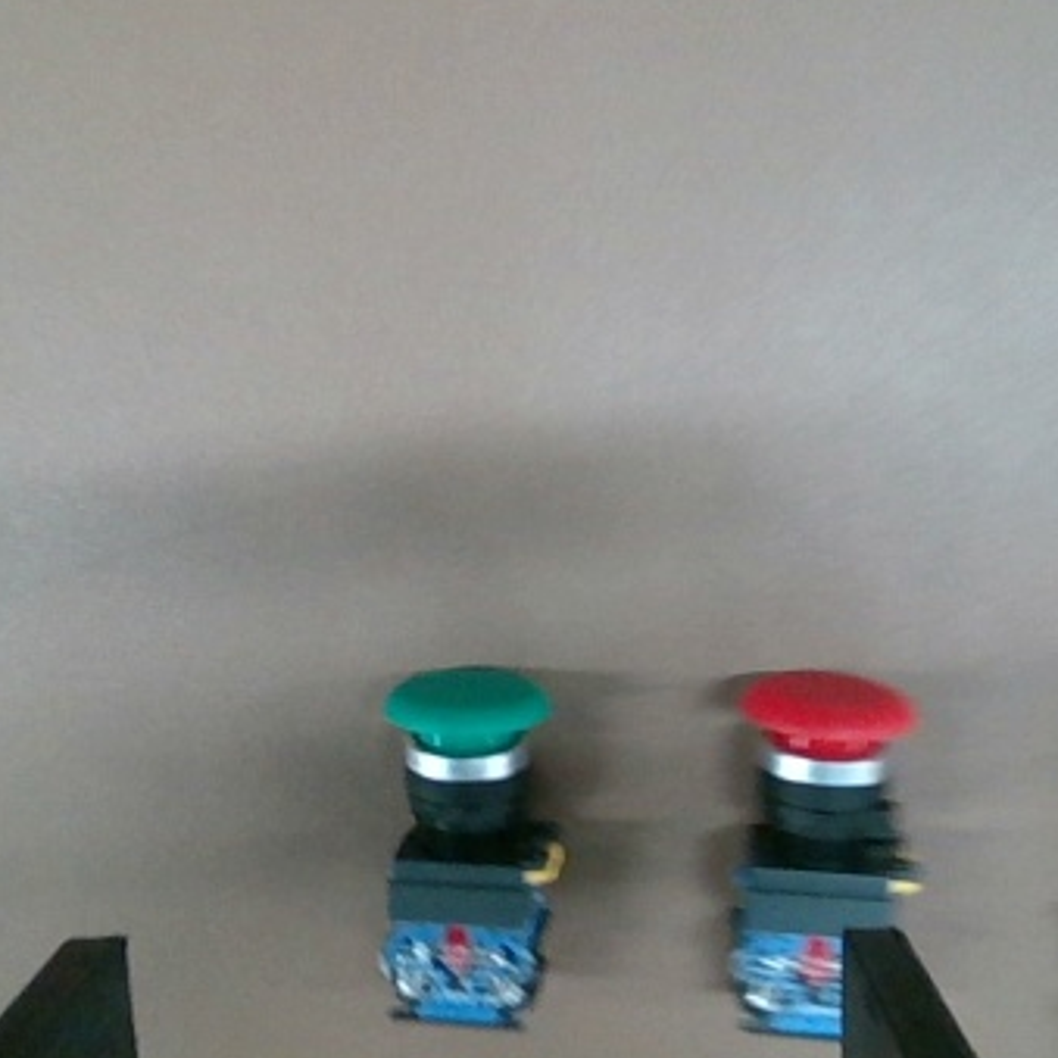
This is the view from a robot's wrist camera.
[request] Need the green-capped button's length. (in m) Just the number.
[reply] 0.036
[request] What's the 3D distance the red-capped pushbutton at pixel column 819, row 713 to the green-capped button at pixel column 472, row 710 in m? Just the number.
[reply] 0.075
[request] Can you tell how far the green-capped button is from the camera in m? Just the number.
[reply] 0.268
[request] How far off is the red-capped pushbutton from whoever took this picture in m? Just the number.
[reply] 0.258
